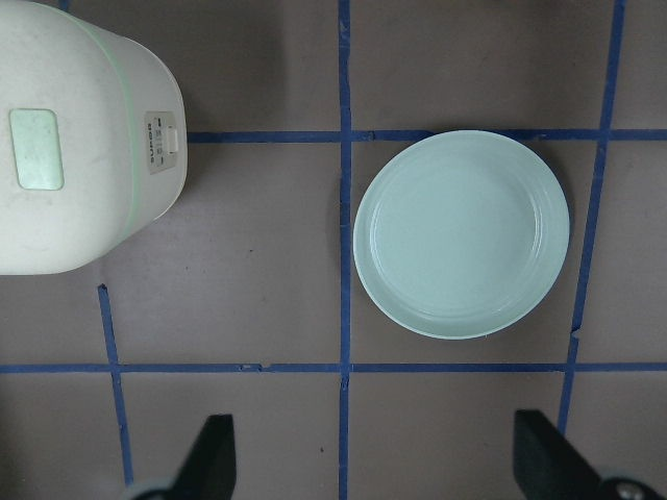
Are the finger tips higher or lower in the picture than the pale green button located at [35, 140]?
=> The finger tips are lower in the picture.
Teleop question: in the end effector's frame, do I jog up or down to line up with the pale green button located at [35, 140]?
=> Go up.
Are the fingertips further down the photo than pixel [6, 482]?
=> No.
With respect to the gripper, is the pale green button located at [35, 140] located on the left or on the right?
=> Left, as far as I can tell.
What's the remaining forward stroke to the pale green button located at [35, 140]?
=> Approx. 120 mm.
